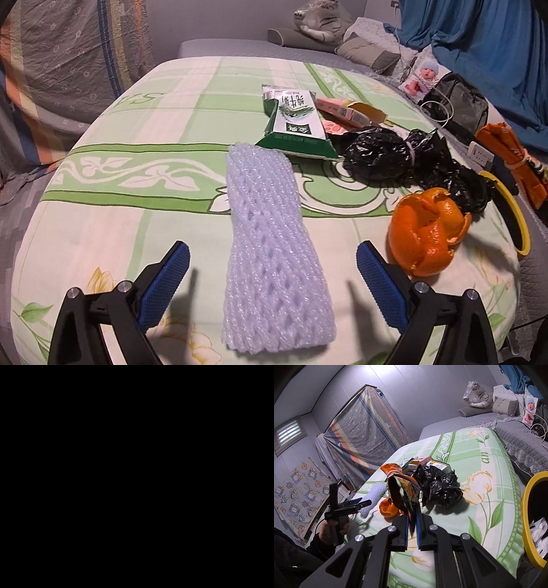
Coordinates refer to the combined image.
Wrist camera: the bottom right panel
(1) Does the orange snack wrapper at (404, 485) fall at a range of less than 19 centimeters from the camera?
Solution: yes
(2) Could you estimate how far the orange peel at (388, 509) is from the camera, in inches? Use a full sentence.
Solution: In camera coordinates, the orange peel at (388, 509) has a depth of 11 inches.
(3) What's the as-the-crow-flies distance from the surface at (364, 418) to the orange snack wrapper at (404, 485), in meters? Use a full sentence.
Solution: The Euclidean distance from the surface at (364, 418) to the orange snack wrapper at (404, 485) measures 1.74 meters.
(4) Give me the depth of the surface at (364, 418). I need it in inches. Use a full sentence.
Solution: The surface at (364, 418) appears at a camera distance of 52 inches.
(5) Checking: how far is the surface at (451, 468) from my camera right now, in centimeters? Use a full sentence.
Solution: The surface at (451, 468) appears at a camera distance of 30 centimeters.
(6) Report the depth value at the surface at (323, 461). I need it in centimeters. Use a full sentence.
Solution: In camera coordinates, the surface at (323, 461) has a depth of 200 centimeters.
